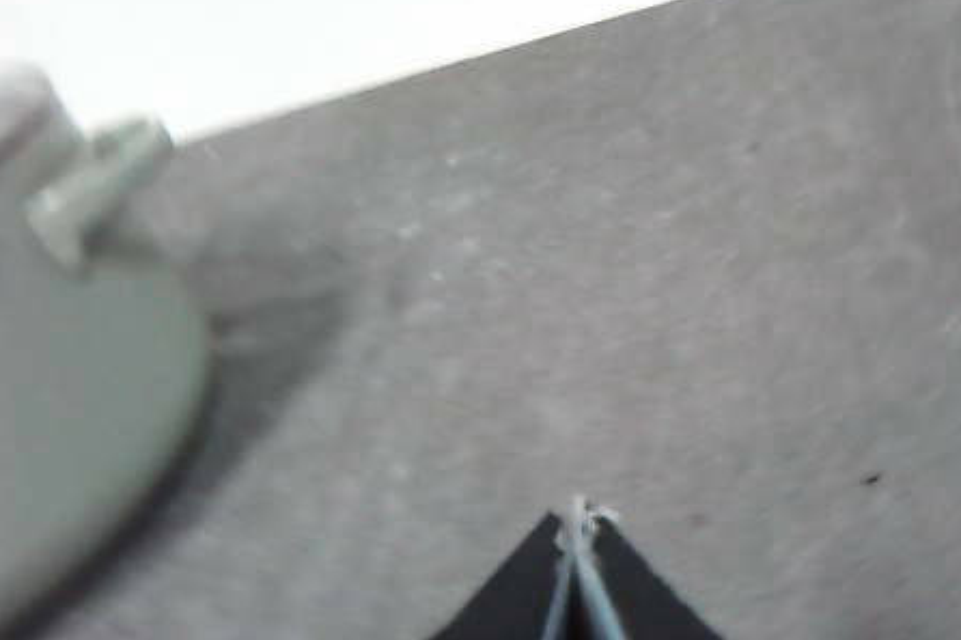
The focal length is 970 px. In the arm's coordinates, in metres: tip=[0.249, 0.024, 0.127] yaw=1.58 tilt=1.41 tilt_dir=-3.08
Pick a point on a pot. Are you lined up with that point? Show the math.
Pot: pixel (9, 391)
Where the gripper would land if lowered vertically: below the picture
Error right in the picture ≈ -0.199 m
Error up in the picture ≈ 0.158 m
Picture right, in the arm's axes = (cos(yaw), sin(yaw)) = (cos(1.58), sin(1.58)) = (-0.009, 1.000)
Picture up, in the arm's axes = (-sin(yaw), cos(yaw)) = (-1.000, -0.009)
Move = error right × picture right + error up × picture up = -0.199 × (-0.009, 1.000) + 0.158 × (-1.000, -0.009) = (-0.156, -0.200) m
Goal = tip + move = (0.249, 0.024) + (-0.156, -0.200) = (0.093, -0.176) m
Length of the move = √((-0.156)² + (-0.200)²) = 0.254 m
Lined up (within 0.02 m)? 0.254 ≥ 0.02, so no
